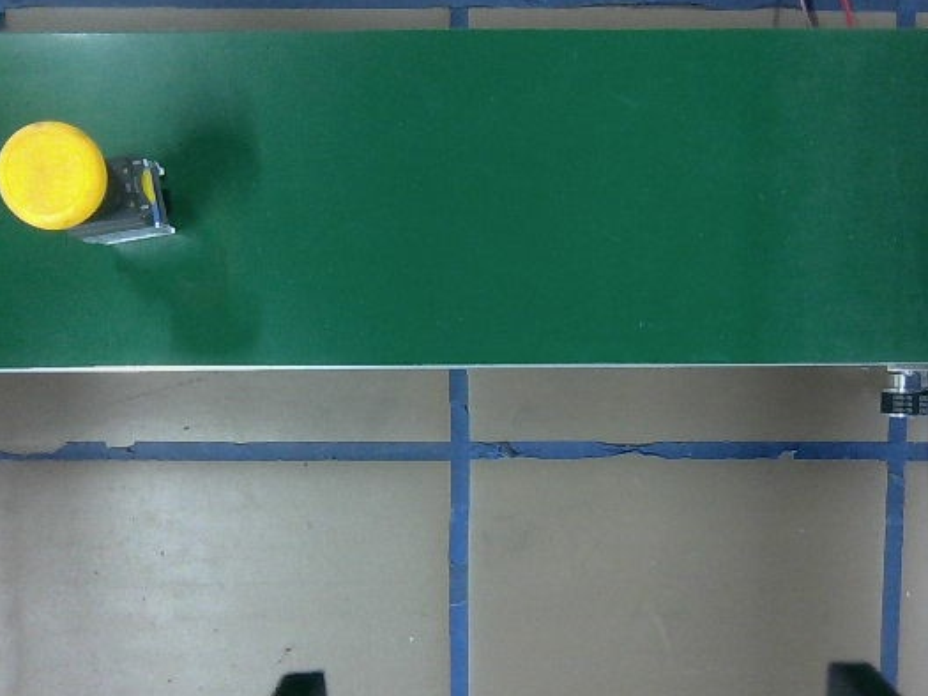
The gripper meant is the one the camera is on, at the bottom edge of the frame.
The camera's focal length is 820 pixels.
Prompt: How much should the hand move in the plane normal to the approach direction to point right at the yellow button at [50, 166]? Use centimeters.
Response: It's 19.0 centimeters left and 12.9 centimeters up.

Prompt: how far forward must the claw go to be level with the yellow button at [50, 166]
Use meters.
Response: Estimated 0.166 meters.

